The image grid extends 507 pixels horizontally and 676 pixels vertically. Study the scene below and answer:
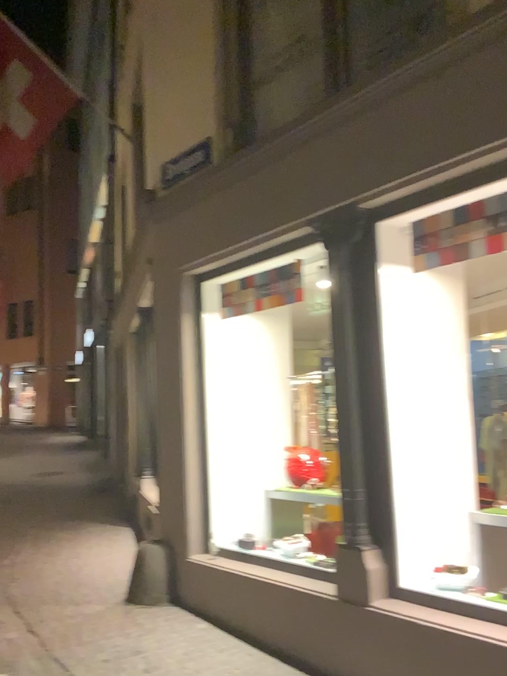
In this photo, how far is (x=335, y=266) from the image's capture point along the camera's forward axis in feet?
15.2

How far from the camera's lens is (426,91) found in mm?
3859

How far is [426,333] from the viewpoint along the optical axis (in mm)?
4518

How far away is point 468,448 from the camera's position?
15.0 ft

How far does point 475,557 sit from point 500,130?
7.78 ft

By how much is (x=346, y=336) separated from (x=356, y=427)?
55 cm

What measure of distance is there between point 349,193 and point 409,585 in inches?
91.5

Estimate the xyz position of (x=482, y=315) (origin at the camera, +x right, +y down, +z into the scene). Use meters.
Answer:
(1.45, -0.14, 4.69)

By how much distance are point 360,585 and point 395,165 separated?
2.36 metres

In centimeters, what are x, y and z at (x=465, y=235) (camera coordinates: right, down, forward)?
(111, -54, 392)

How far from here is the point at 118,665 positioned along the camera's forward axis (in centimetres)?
450

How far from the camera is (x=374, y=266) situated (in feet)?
14.4

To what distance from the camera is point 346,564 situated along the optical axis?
4.34 m

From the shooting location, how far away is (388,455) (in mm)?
4313

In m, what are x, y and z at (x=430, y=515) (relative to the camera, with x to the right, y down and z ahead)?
(1.04, 1.04, 4.35)

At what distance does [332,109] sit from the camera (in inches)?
177
